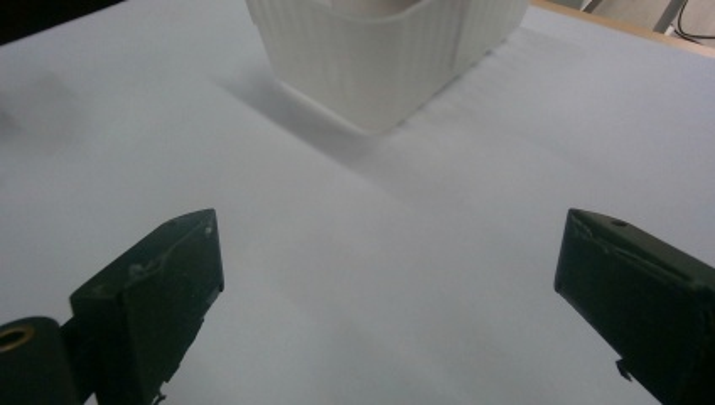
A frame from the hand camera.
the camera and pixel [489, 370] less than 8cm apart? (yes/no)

No

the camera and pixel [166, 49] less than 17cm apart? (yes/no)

No

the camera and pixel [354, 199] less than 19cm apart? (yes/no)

No

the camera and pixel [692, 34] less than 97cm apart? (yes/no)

No

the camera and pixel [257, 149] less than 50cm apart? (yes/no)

Yes

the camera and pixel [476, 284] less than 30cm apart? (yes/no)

Yes

